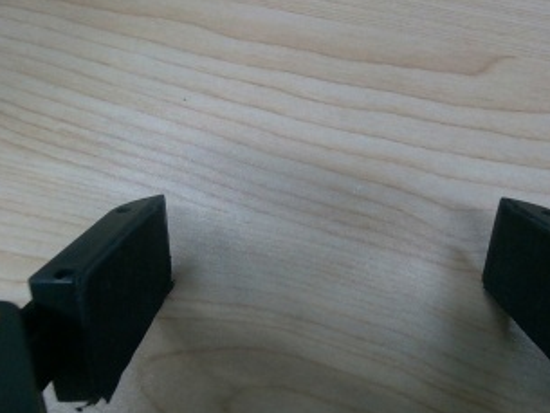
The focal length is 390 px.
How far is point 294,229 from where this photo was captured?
0.349 ft

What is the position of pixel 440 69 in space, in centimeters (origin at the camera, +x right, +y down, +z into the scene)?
(5.7, -4.7, 13.1)

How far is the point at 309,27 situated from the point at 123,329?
0.394ft

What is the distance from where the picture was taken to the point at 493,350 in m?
0.09

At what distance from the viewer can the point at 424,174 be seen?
11.3 centimetres

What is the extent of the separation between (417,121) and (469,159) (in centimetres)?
2.0

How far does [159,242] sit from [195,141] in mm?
47

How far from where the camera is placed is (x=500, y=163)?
0.11 m

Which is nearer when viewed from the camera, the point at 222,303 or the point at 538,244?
the point at 538,244

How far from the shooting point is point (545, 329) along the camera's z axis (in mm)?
71

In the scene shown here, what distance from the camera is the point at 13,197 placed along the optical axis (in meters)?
0.12

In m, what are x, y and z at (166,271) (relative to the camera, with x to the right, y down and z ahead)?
(-0.026, 0.016, 0.097)

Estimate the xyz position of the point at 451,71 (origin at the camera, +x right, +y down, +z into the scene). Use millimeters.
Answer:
(60, -46, 130)

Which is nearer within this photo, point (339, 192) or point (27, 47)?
point (339, 192)

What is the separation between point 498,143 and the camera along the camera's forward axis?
0.12m

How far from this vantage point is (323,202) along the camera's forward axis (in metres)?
0.11

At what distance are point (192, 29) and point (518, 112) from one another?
0.12 meters

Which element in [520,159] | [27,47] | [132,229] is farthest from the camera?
[27,47]

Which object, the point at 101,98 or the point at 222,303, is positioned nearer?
the point at 222,303

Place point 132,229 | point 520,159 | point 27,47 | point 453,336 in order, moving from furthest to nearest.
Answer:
point 27,47
point 520,159
point 453,336
point 132,229

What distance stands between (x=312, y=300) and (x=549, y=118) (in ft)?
0.31

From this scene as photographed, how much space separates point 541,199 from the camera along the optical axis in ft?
0.35

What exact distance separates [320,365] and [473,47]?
11.9 centimetres
